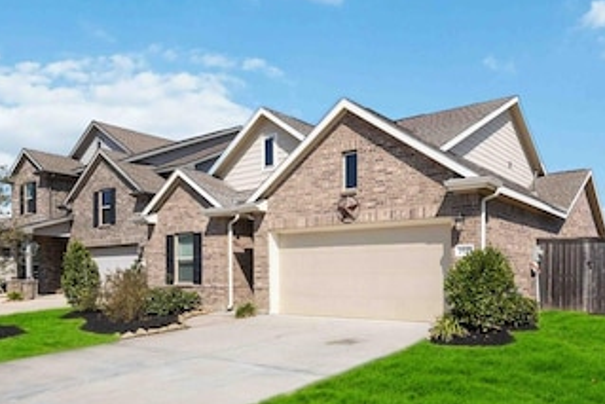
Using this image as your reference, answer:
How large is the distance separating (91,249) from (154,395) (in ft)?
66.1

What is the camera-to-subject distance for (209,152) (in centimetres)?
2903

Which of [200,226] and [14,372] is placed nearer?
[14,372]

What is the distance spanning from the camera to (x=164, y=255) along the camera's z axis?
72.5ft

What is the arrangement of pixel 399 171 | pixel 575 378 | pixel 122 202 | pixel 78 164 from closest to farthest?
1. pixel 575 378
2. pixel 399 171
3. pixel 122 202
4. pixel 78 164

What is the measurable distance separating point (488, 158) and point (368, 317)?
629 cm

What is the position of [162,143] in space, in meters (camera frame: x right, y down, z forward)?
(-7.70, -3.31, 34.07)

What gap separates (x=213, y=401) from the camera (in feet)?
28.9

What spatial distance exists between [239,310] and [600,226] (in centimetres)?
1451

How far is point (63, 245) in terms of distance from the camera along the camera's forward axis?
3147 cm

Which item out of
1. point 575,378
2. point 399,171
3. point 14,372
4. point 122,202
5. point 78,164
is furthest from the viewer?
point 78,164

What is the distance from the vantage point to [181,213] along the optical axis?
21460 millimetres

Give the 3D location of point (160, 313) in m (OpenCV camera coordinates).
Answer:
(-3.96, 3.14, 17.54)

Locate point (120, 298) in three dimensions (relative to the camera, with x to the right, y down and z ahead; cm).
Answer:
(-495, 264, 1716)

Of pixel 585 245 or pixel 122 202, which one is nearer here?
pixel 585 245

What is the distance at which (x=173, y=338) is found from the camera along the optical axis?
1484cm

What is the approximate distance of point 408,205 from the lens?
15048mm

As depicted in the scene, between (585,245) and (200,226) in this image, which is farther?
(200,226)

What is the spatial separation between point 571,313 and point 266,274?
8.77 meters

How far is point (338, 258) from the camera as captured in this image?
17050mm

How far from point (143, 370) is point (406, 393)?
518 centimetres

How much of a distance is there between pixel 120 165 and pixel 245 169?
7825mm

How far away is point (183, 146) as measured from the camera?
98.8ft
